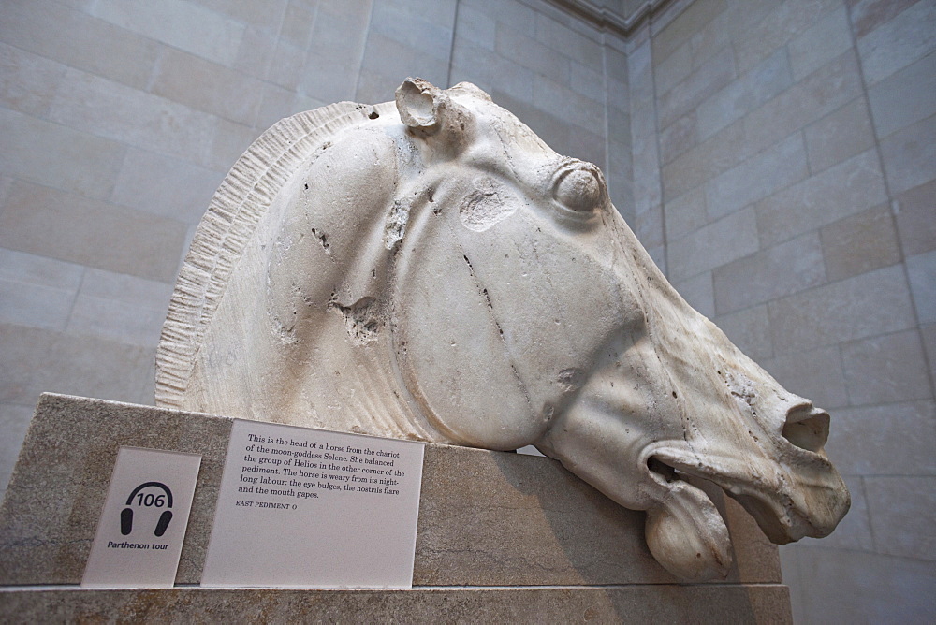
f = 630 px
the museum label placard seen at (315, 511) depth (from camera) (metres): 0.576
the marble horse head sculpture seen at (479, 322) camera distance (metres): 0.701
measured depth of the spot at (302, 408) (metres): 0.707
the spot at (726, 419) depth estimate (metres): 0.713
the spot at (555, 312) depth estimate (metres): 0.688
the spot at (303, 224) observed depth (metres): 0.730
